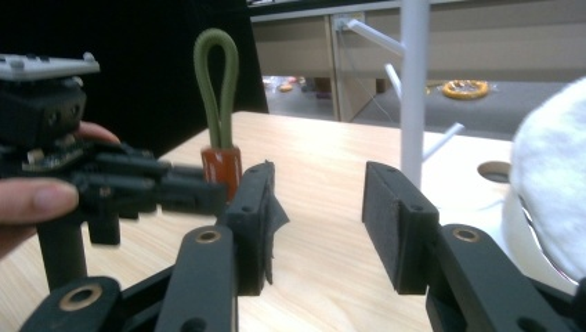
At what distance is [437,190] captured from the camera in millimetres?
367

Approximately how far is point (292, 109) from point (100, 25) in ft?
4.36

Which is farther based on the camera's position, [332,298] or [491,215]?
[491,215]

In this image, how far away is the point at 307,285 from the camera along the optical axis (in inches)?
11.41

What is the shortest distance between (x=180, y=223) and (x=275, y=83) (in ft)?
7.54

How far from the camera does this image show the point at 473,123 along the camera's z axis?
1640 millimetres

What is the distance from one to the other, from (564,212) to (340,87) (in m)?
1.53

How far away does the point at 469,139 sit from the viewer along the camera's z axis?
44.8cm

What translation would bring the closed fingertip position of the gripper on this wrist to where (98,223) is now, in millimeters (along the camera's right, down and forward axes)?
(-126, 28, 69)

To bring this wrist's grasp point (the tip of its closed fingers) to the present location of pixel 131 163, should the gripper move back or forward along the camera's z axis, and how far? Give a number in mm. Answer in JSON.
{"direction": "forward", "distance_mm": 90}

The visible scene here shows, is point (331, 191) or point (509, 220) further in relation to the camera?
point (331, 191)

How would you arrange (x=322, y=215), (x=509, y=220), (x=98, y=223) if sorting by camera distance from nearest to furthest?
(x=98, y=223) < (x=509, y=220) < (x=322, y=215)

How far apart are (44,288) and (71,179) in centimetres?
27.5

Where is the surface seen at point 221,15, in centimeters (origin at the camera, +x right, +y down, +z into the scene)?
(-27.0, -57.2, 114.2)

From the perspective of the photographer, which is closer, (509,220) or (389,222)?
(389,222)

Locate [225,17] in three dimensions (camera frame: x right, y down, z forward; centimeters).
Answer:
(-25.7, -57.4, 115.6)

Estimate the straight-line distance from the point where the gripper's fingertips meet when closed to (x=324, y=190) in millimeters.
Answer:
297

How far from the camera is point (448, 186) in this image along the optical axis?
370 millimetres

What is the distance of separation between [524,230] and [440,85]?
2185 millimetres

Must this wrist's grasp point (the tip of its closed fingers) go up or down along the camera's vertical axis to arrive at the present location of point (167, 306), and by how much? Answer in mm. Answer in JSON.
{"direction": "down", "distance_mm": 16}

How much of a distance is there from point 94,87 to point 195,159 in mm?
611

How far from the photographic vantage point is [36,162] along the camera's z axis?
17.0cm

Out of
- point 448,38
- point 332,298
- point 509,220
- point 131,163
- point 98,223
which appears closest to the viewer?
point 98,223

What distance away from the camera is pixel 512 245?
223 millimetres

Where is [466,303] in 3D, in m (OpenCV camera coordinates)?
(0.032, 0.025, 0.055)

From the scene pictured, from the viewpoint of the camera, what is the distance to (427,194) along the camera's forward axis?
14.32 inches

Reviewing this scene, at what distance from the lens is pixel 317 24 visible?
1.46 meters
